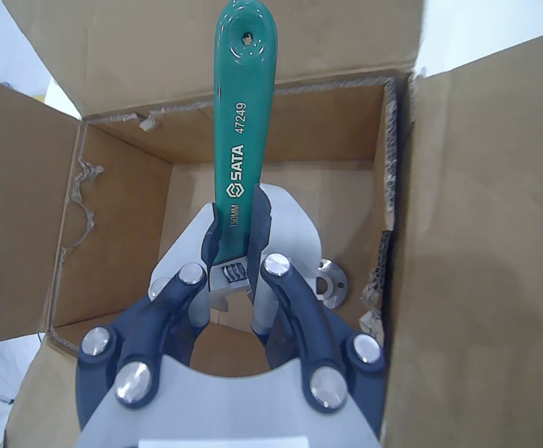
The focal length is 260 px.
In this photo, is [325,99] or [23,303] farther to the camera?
[23,303]

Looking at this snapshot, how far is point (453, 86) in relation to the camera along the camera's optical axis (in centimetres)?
13.4

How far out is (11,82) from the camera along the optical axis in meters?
1.688

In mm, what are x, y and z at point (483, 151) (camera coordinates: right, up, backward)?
(97, 33, -124)

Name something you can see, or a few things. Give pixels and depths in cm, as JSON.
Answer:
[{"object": "green-handled wrench", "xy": [240, 110], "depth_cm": 10.1}, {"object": "metal flange", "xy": [331, 282], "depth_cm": 28.6}]

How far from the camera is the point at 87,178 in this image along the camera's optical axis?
0.841 feet

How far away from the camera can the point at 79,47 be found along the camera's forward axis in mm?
190

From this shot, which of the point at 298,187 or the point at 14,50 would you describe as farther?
the point at 14,50

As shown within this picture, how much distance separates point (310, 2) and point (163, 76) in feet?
0.406

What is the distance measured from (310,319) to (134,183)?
32.2 cm

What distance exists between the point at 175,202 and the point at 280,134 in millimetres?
213

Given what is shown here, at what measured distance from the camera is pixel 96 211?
27.1 cm

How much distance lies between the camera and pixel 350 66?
0.153 metres

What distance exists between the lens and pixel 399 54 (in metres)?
0.142

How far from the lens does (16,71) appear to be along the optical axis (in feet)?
5.515

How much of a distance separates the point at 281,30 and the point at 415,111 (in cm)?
9.0

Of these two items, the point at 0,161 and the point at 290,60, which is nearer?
the point at 290,60

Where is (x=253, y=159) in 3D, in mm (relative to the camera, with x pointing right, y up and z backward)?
(-9, 28, -114)
